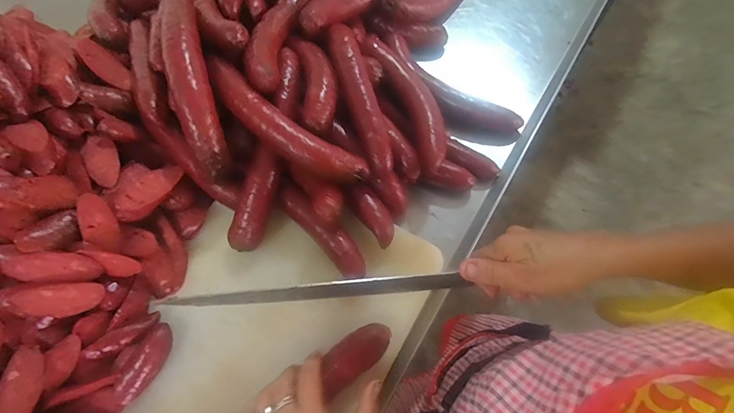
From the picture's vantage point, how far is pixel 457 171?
1.564 ft

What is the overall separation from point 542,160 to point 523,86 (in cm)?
92.5

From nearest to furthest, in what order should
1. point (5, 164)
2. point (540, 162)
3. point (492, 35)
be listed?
point (5, 164) < point (492, 35) < point (540, 162)

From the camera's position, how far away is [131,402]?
1.276ft

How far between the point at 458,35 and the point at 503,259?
0.479 meters

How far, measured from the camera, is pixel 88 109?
0.458 m

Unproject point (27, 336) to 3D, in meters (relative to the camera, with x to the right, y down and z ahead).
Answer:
(-0.344, 0.132, 0.373)

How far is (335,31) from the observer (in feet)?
1.576

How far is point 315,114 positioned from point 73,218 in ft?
0.911

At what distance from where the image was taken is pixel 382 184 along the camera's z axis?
44.2 centimetres

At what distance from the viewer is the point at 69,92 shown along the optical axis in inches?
17.55

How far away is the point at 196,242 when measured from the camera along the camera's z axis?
0.455m

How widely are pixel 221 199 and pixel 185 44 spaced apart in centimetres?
17.8

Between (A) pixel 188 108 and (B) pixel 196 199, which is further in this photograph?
(B) pixel 196 199

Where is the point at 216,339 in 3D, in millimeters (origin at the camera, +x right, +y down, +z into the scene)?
(-167, 147, 407)

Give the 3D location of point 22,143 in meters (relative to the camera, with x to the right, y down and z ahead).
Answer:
(-0.379, -0.070, 0.404)

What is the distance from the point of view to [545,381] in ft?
0.854

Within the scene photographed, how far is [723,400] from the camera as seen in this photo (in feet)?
0.588

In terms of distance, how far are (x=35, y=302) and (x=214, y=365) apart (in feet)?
0.601

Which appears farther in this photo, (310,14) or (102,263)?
(310,14)

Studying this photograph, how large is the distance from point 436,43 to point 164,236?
47.7 centimetres

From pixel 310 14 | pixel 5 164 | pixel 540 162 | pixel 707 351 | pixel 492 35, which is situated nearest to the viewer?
pixel 707 351
